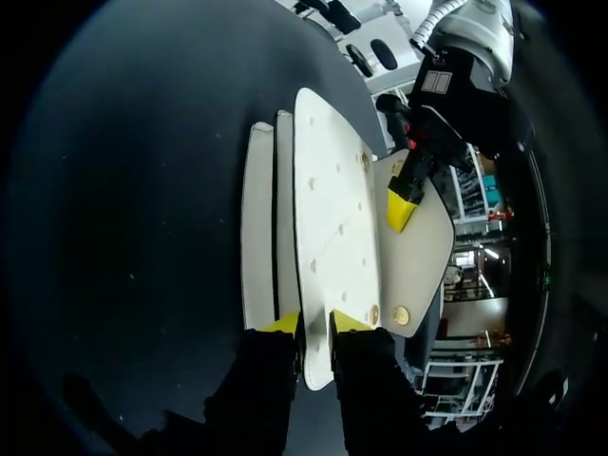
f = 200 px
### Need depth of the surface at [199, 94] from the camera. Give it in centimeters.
Roughly 11.0 centimeters from the viewpoint.

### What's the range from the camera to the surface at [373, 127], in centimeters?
That's 43.0 centimeters.

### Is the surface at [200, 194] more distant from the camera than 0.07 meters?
Yes

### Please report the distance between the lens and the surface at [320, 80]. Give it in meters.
0.260 meters, roughly.

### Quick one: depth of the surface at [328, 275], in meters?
0.121 meters.

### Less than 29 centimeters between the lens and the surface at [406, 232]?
Yes

